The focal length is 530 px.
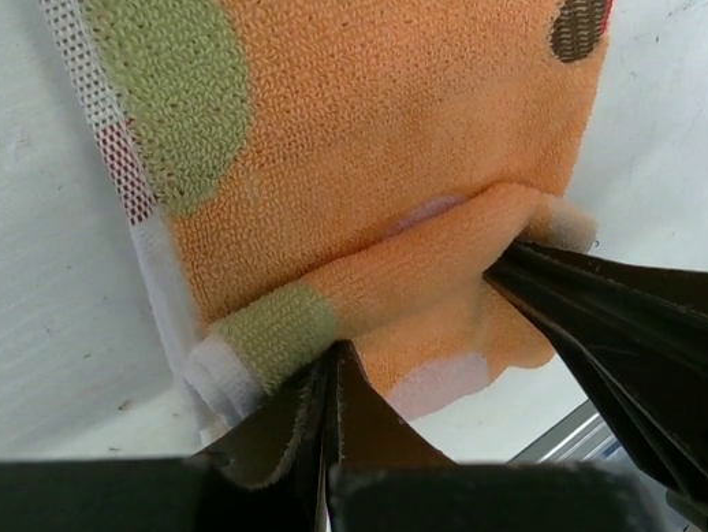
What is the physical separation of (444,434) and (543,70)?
0.17m

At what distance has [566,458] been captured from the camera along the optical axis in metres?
0.33

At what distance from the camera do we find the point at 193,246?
115 mm

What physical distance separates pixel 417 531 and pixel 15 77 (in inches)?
3.94

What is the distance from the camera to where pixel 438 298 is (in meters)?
0.15

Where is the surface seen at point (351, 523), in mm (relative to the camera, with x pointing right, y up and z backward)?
(0, -15, -32)

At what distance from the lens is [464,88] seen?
0.13 meters

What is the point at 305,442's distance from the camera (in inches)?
3.16

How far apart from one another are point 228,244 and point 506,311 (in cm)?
9.3

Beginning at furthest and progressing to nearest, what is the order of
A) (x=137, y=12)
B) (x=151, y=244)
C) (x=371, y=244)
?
(x=371, y=244), (x=151, y=244), (x=137, y=12)

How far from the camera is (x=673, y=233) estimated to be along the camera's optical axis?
25.8cm

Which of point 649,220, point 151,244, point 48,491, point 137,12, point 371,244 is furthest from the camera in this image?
point 649,220

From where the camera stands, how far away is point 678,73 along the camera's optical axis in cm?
19.2

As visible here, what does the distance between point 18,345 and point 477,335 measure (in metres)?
0.13

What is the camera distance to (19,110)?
9.5cm

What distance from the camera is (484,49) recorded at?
12.3 centimetres

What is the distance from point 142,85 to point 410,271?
0.245 feet

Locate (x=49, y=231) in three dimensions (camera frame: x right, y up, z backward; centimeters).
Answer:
(-6.2, 0.7, -10.9)

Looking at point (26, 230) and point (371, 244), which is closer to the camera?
point (26, 230)

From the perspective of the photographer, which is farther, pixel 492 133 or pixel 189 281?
pixel 492 133

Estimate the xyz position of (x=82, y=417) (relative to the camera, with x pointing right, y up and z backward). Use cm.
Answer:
(-6.9, -3.9, -13.6)

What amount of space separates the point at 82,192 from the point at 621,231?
0.21 m

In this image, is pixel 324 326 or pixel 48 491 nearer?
pixel 48 491
